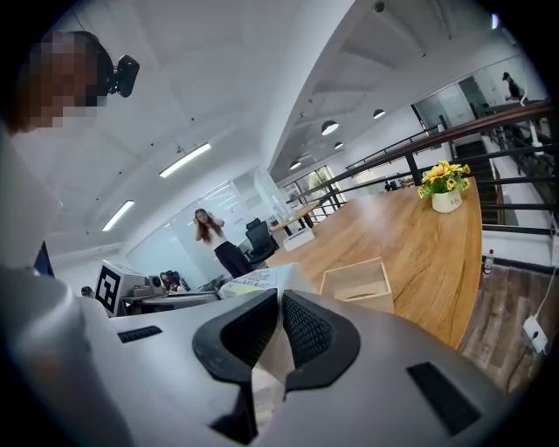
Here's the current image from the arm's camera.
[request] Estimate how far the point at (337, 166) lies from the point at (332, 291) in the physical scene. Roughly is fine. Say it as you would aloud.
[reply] Seven hundred thirty-eight centimetres
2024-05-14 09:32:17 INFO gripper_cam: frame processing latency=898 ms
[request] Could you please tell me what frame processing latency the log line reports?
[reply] 898 ms
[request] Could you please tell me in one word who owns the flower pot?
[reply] Unknown
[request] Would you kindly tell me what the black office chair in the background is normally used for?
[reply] It is normally used for sitting on, for example while working at a desk.
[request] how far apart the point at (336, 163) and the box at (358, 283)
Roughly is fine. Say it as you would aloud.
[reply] Seven hundred forty centimetres
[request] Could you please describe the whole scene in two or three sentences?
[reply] This is a tilted, wide-angle view of a bright office-like space, with dark gripper jaws in the foreground. A wooden table holds an open wooden box and a pot of yellow flowers, with a dark railing beyond it. A person with long hair stands in the background near an office chair, and part of another person wearing a head-mounted device is at the upper left.
